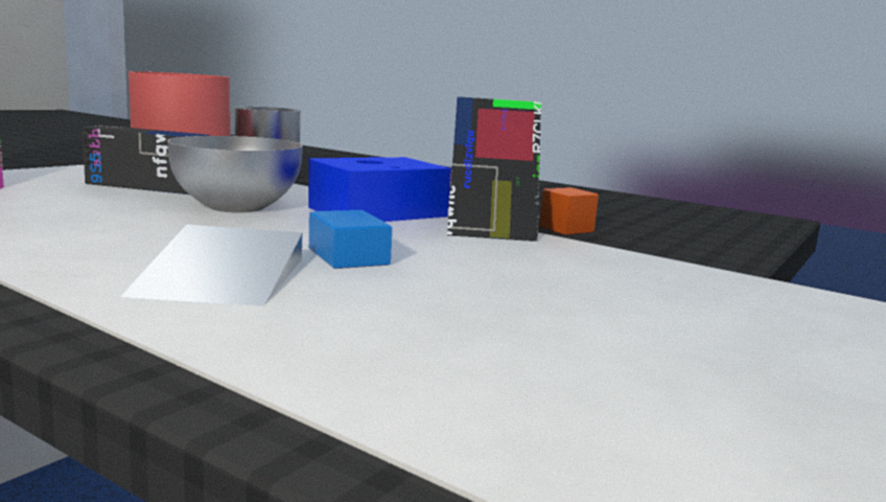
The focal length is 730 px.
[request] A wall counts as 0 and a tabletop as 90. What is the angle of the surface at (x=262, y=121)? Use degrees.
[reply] 0
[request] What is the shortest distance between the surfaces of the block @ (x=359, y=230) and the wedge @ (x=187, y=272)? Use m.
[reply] 0.010
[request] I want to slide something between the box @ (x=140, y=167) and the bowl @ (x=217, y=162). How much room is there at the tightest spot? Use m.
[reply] 0.009
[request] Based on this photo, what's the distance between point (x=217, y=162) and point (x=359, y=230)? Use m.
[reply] 0.141
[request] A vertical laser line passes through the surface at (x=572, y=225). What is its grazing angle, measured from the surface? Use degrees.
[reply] 1
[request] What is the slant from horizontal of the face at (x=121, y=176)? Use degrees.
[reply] 90
